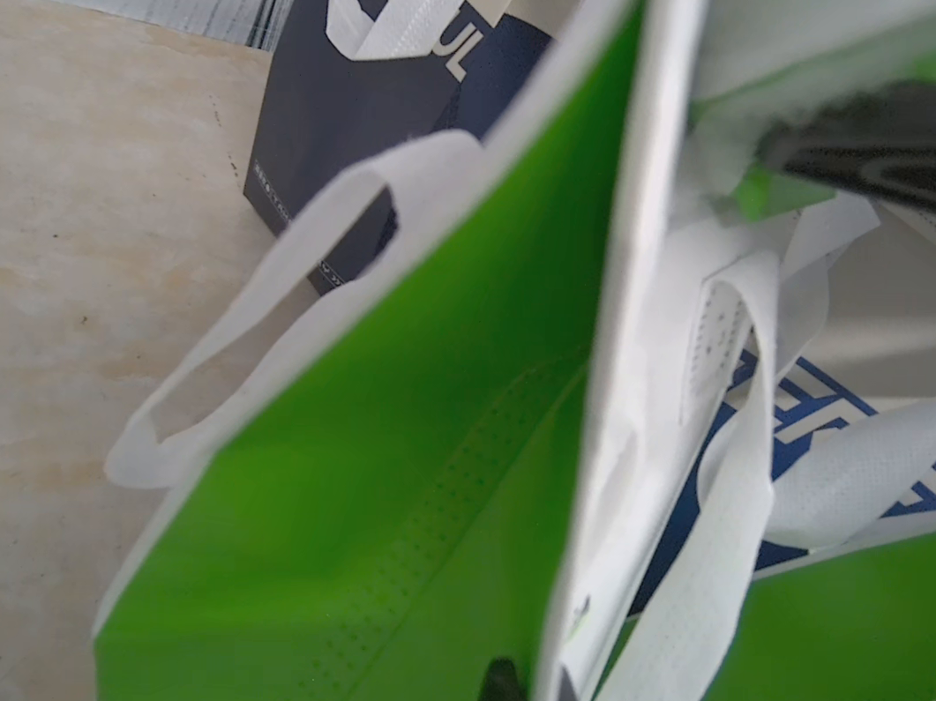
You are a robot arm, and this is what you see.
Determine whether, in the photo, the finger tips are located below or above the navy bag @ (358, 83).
Below
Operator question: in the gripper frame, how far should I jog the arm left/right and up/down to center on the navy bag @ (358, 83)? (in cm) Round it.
Left by 7 centimeters and up by 6 centimeters
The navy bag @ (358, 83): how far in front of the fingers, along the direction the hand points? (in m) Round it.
0.23 meters
